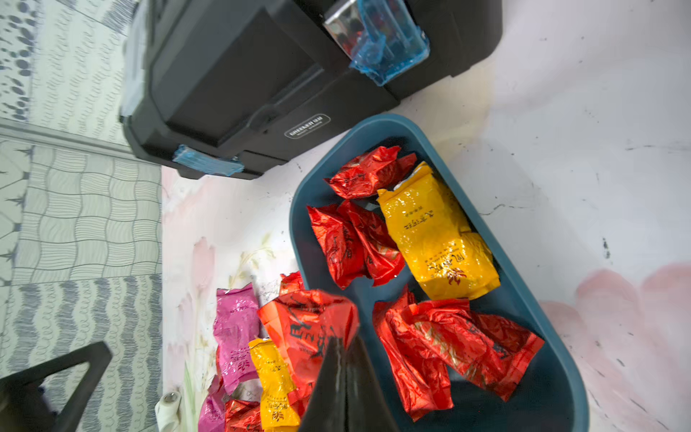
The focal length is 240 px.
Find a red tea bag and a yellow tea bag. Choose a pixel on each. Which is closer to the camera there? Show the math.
Red tea bag: at (385, 263), depth ≈ 23.1 cm
Yellow tea bag: at (447, 254), depth ≈ 20.0 cm
Compare the depths: 20.0 < 23.1
Closer to the camera: yellow tea bag
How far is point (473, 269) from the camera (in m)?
0.189
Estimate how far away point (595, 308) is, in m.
0.166
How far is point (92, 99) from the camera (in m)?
0.541
